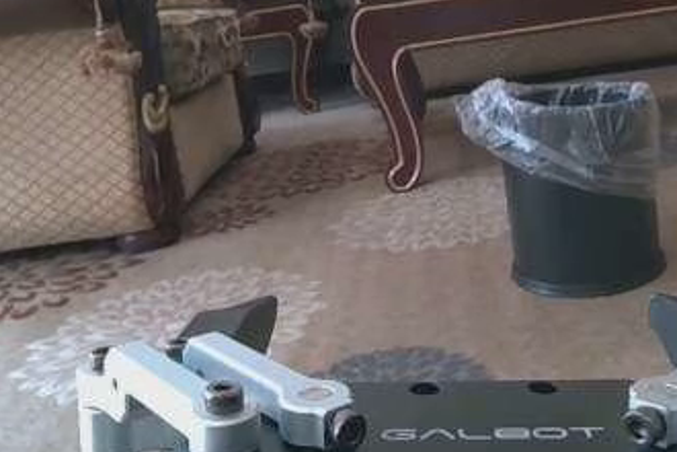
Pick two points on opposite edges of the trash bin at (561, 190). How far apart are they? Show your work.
Real size: about 30.5 cm
Endpoints: (557, 86), (566, 296)
Size in the image = sqrt((566 - 557)^2 + (296 - 86)^2) = 210 px
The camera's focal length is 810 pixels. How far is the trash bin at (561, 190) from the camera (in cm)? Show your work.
Depth = focal length * real size / size in the image = 810 * 30.5 / 210 = 117.6 cm
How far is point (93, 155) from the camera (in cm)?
155.2
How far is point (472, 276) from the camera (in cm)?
125.7
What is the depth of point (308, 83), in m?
3.05
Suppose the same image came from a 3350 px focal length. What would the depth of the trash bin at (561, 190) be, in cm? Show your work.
Depth = focal length * real size / size in the image = 3350 * 30.5 / 210 = 486.5 cm
